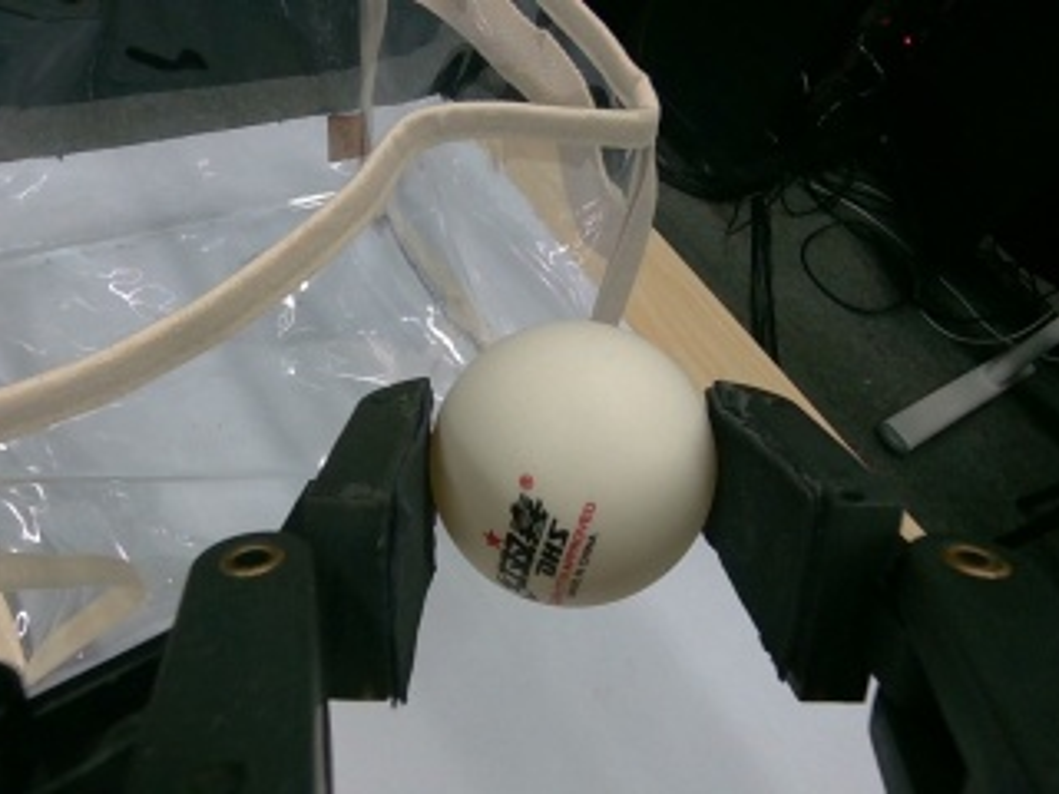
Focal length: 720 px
Suppose the bag seen at [193, 220] gets flicked horizontally so it leaves the picture as soon as possible. Does it go right or left?
1: right
2: left

2

Would taping a card over the right half of the image leave the bag seen at [193, 220] mostly uncovered?
1: yes
2: no

1

